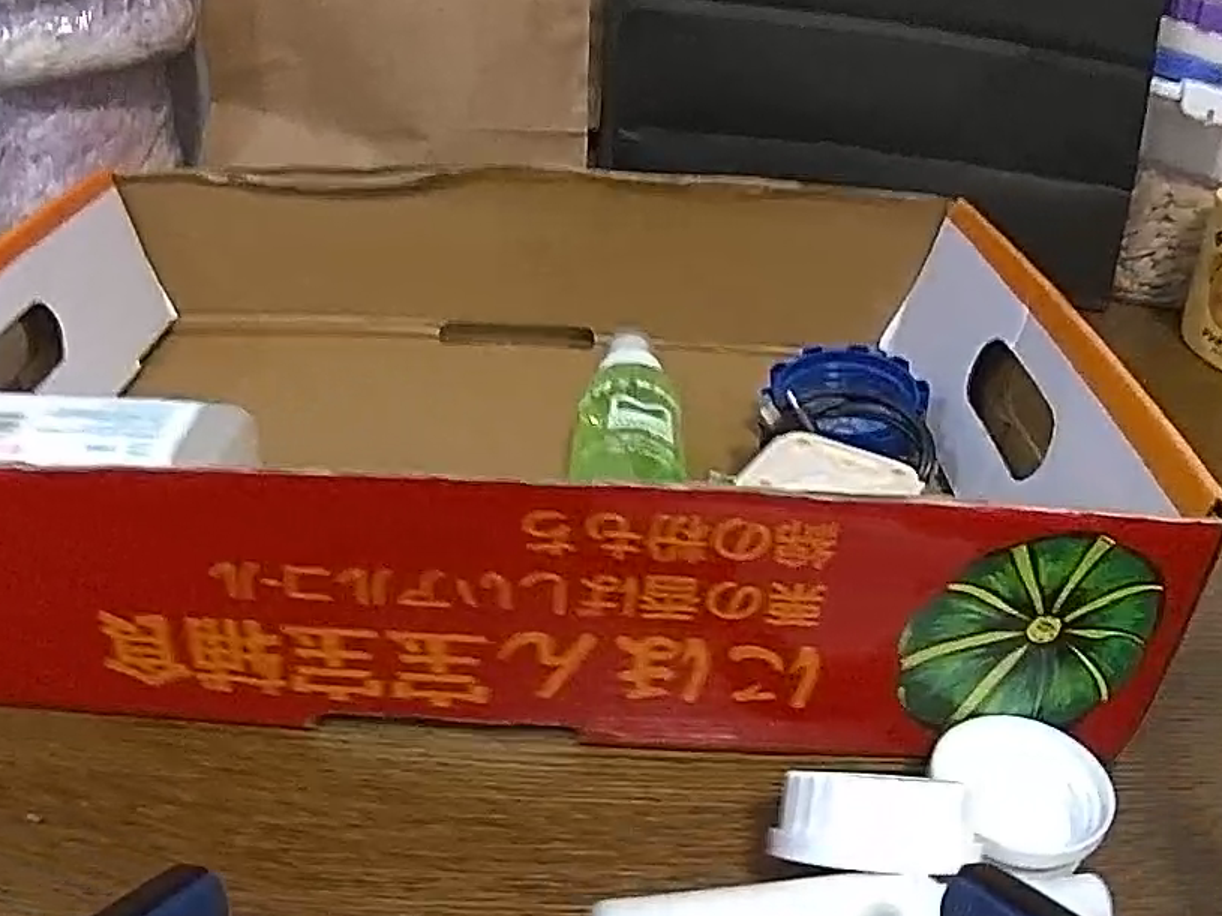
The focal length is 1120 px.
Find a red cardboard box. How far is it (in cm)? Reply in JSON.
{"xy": [354, 634], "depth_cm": 22.3}
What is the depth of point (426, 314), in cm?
41.7
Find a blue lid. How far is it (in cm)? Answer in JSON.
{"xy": [841, 395], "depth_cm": 33.8}
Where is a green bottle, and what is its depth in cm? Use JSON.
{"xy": [627, 417], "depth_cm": 29.9}
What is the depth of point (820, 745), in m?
0.242
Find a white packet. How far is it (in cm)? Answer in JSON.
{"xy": [99, 432], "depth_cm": 21.9}
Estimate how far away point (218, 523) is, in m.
0.206
